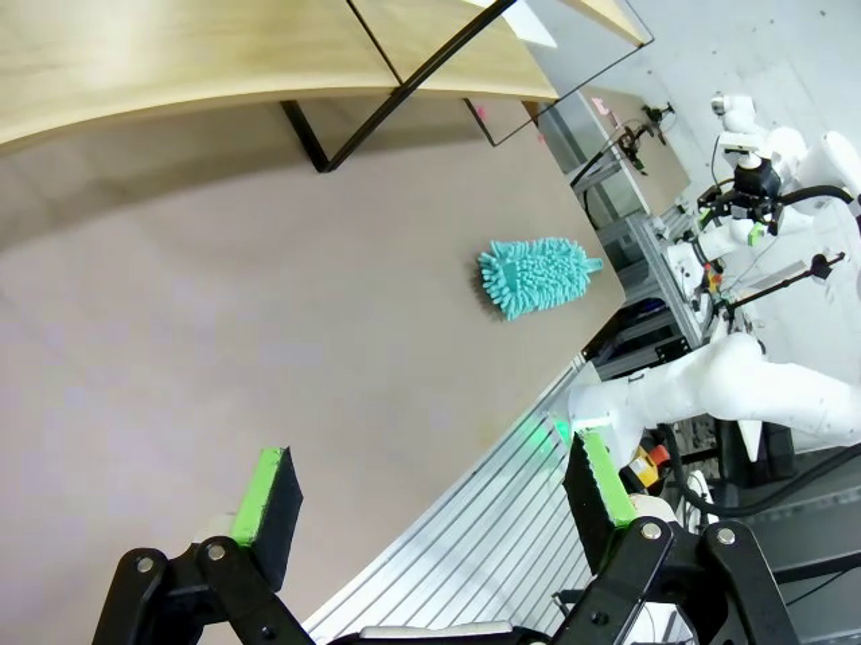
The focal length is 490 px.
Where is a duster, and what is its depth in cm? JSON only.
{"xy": [534, 276], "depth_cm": 72.4}
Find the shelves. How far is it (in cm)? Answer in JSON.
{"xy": [202, 53], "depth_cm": 30.3}
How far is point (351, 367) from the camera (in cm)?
50.9
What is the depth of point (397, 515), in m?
0.483
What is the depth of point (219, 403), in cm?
40.2
